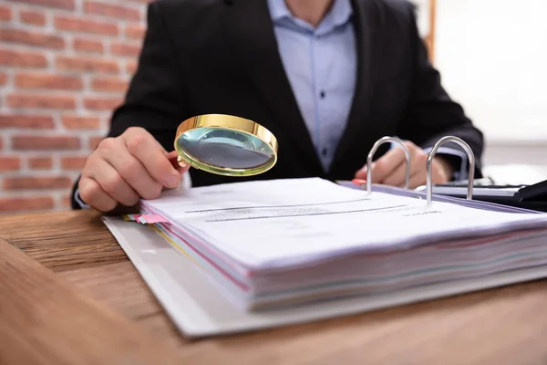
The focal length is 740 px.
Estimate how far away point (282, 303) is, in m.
0.553
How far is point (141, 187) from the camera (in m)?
0.831
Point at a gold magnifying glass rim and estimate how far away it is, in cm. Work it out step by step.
Position in the image: (226, 125)
Opposite edges: (176, 136), (277, 147)
Size in the image = sqrt((277 - 176)**2 + (147 - 136)**2) = 102 px
Real size ~ 9.8 cm
Distance from the camera = focal length * real size / size in the image = 740 * 9.8 / 102 = 71.1 cm
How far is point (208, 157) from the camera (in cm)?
77.9
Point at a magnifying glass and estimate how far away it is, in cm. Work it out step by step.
Position in the image: (225, 145)
Opposite edges: (175, 138), (276, 152)
Size in the image = sqrt((276 - 175)**2 + (152 - 138)**2) = 102 px
Real size ~ 10.4 cm
Distance from the camera = focal length * real size / size in the image = 740 * 10.4 / 102 = 75.5 cm
